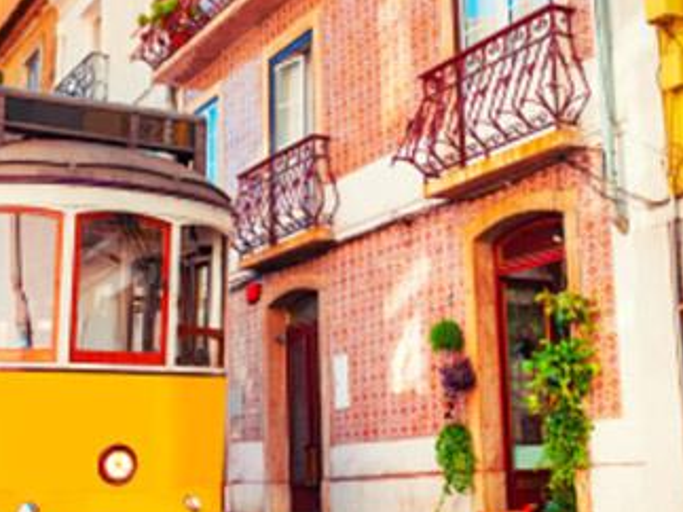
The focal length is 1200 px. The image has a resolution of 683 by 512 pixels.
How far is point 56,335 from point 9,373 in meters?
0.37

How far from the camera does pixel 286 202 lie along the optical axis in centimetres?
1334

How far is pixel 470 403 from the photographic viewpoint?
10.4 meters

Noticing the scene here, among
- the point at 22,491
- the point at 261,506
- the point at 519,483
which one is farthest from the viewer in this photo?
the point at 261,506

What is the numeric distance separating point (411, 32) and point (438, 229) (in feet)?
6.55

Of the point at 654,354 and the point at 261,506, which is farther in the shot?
the point at 261,506

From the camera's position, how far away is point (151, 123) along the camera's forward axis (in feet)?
32.1

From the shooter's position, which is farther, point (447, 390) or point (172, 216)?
point (447, 390)

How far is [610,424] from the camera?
8.76 m

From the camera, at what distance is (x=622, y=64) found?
8.76 metres

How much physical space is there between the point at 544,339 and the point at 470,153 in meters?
1.72

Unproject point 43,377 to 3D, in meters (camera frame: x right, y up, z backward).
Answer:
(-1.91, -0.79, -8.10)

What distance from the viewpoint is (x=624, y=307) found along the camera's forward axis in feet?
28.4

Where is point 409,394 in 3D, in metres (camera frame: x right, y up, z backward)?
(0.63, -1.29, -11.22)

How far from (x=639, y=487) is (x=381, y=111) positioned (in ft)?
16.5

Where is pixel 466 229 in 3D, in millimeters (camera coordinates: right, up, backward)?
(1094, 232, -10506)

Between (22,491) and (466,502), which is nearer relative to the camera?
(22,491)

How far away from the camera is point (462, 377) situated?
33.7ft

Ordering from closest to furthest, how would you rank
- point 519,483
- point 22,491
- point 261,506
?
point 22,491, point 519,483, point 261,506

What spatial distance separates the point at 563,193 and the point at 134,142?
11.1ft

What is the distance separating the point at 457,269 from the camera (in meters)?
10.6

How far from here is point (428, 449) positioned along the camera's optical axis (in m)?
10.8

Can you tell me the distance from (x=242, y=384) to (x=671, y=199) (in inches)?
294
